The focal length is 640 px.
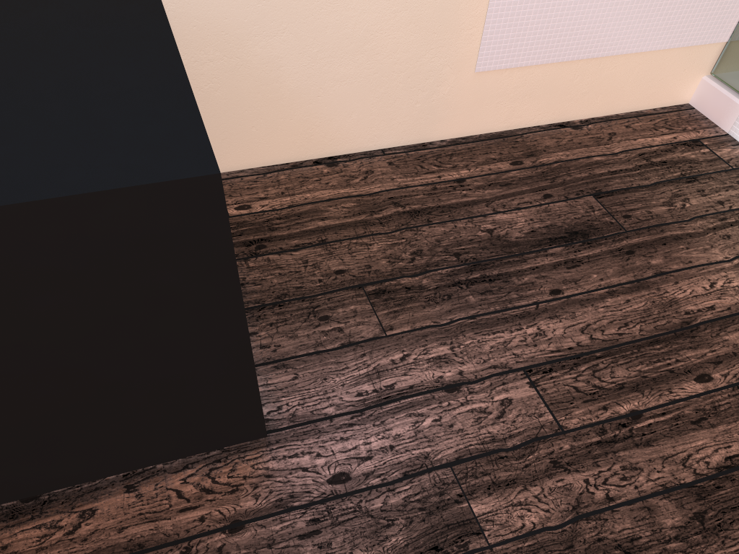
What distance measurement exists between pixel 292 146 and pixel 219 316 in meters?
1.25

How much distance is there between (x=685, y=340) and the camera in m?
1.77

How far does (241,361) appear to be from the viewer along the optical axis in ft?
4.00

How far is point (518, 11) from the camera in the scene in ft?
6.84

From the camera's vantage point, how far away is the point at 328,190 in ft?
7.07

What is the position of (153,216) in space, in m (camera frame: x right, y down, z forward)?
(-0.30, -0.12, 0.87)

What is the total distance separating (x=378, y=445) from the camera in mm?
1508

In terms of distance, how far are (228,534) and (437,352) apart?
2.27 feet

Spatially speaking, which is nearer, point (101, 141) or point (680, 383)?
point (101, 141)

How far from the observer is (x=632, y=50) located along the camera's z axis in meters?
2.36

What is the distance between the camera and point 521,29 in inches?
84.2

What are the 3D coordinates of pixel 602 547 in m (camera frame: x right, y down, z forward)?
(0.50, 0.53, 1.38)

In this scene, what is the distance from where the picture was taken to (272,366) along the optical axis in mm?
1643

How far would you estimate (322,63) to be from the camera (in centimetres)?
201

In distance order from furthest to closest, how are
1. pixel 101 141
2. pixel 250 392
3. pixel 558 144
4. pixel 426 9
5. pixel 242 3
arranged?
pixel 558 144 → pixel 426 9 → pixel 242 3 → pixel 250 392 → pixel 101 141

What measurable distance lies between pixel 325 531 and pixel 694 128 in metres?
2.17

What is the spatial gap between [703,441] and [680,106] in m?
1.67

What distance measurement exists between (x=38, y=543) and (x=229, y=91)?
4.41 ft

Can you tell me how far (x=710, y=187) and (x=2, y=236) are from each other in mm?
2238

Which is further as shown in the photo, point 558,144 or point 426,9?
point 558,144

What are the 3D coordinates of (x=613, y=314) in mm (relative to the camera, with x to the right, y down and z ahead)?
(694, 33, 1821)

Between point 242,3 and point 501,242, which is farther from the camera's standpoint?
point 501,242

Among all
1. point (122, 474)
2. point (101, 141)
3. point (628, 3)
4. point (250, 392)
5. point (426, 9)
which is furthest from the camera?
point (628, 3)
